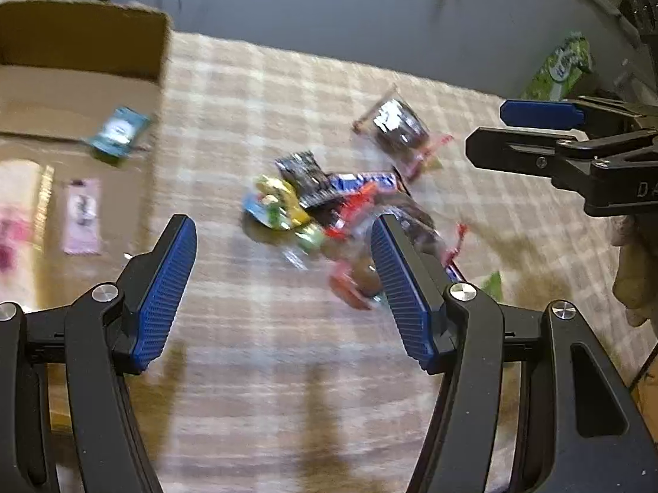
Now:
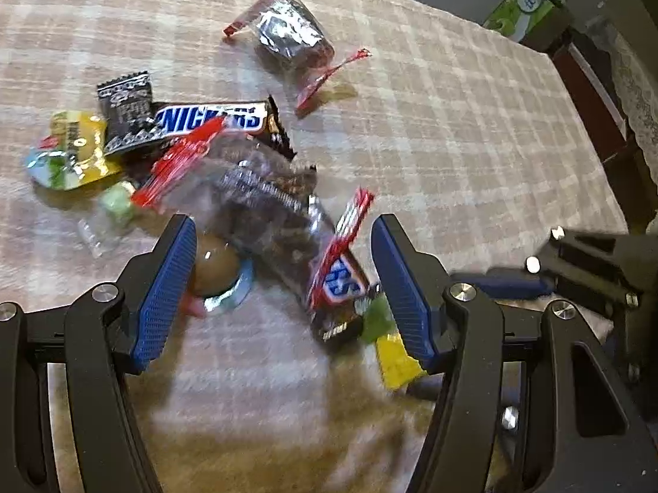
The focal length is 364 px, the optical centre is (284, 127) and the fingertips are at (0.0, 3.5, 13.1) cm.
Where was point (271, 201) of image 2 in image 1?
[417, 230]
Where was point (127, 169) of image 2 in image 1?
[314, 216]
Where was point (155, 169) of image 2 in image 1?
[341, 215]
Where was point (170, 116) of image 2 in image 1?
[339, 181]
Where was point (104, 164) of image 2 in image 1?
[303, 212]
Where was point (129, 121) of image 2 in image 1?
[314, 184]
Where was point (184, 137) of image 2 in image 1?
[353, 195]
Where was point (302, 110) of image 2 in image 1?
[410, 178]
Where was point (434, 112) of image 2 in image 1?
[493, 177]
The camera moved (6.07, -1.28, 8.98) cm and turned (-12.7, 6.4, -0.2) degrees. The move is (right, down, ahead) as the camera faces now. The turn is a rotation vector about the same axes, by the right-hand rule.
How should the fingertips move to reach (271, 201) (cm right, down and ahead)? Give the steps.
Match in image 1: (417, 230)
Lens distortion: too large to triangulate
Estimated depth ≈ 13.2 cm
Right of the camera = (x - centre x) * depth / focal length = (271 - 284) * 13.2 / 364 = -0.5 cm
Down from the camera = (y - centre y) * depth / focal length = (201 - 127) * 13.2 / 364 = 2.7 cm
Offset = (right, down, depth) - fingertips = (-0.5, 2.7, 13.2) - (0.0, 3.5, 13.1) = (-0.5, -0.8, 0.1) cm
Would the fingertips close on that exact spot? yes
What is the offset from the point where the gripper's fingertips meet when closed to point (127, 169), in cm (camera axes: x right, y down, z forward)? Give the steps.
Match in image 1: (314, 216)
Lens distortion: too large to triangulate
Estimated depth ≈ 14.4 cm
Right of the camera ≈ -6.7 cm
Down from the camera ≈ 1.8 cm
Offset = (right, down, depth) - fingertips = (-6.7, 1.8, 14.4) - (0.0, 3.5, 13.1) = (-6.7, -1.7, 1.3) cm
Would the fingertips close on that exact spot? no
